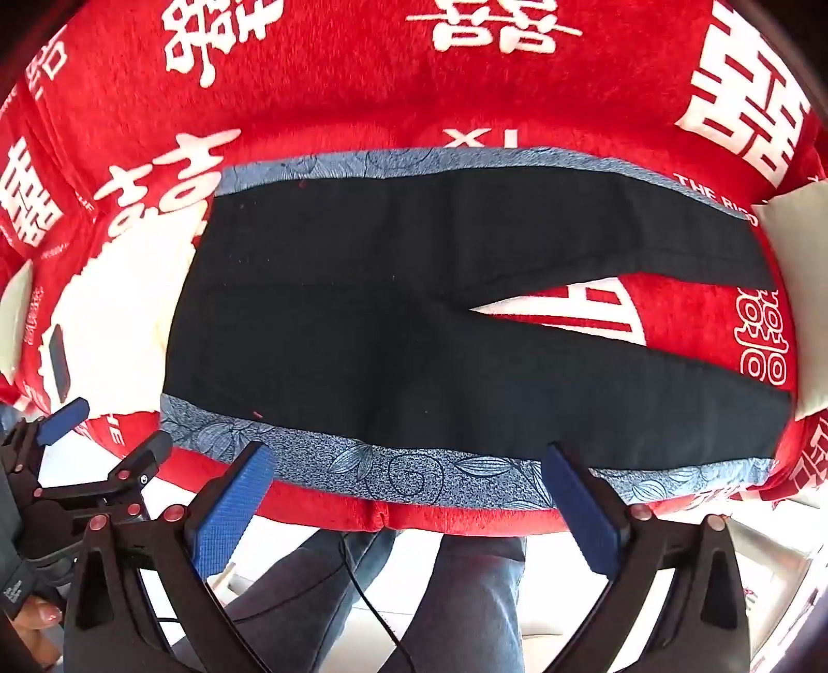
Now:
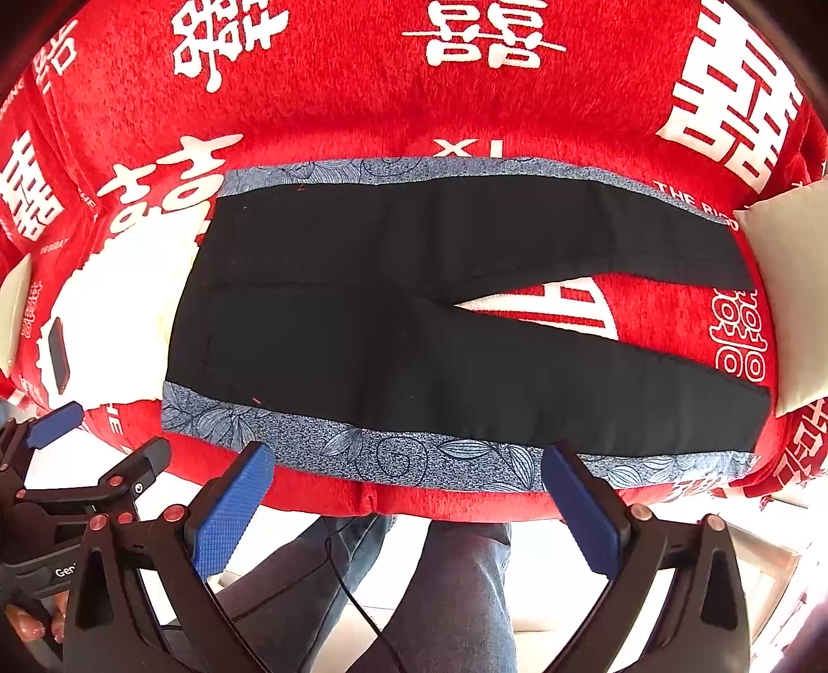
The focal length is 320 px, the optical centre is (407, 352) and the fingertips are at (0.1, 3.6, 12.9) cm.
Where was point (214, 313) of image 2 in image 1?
[211, 320]
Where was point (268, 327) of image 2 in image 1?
[269, 334]
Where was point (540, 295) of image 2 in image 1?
[564, 297]
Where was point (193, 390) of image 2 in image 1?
[191, 403]
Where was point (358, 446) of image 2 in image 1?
[368, 463]
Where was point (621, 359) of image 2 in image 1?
[647, 366]
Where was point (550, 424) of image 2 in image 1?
[574, 438]
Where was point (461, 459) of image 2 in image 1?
[479, 477]
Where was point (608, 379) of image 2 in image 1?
[634, 388]
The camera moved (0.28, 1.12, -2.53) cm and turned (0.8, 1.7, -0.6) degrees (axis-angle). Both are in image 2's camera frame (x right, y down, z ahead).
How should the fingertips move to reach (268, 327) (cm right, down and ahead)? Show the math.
Same point in image 1: (269, 334)
Lens distortion: small
Without the rotation = (269, 334) rotated by (-0.8, -1.7, 0.6) degrees = (258, 337)
Parallax in x = 258 − 268 = -10 px
Pixels from centre = 258 − 407 = -149 px
Depth = (focal length × move right − pixels from centre × move ahead) ÷ parallax = (320 × 0.28 − (-149) × (-2.53)) ÷ (-10) = (89.6 − 376.97) ÷ (-10) = -287.37 ÷ (-10) = 28.7 cm
Right of the camera ≈ -13.4 cm
Down from the camera ≈ -2.4 cm
Offset = (right, down, depth) − fingertips = (-13.4, -2.4, 28.7) − (0.1, 3.6, 12.9) = (-13.5, -6.0, 15.8) cm
If I closed now, would that point be between the fingertips? no
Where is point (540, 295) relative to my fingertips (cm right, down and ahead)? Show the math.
Same point in image 1: (564, 297)
Lens distortion: too large to triangulate
Depth by eye ≈ 28.0 cm
Right of the camera ≈ 12.6 cm
Down from the camera ≈ -5.4 cm
Offset = (right, down, depth) − fingertips = (12.6, -5.4, 28.0) − (0.1, 3.6, 12.9) = (12.5, -9.0, 15.1) cm
If I closed now, would that point be between the fingertips? no
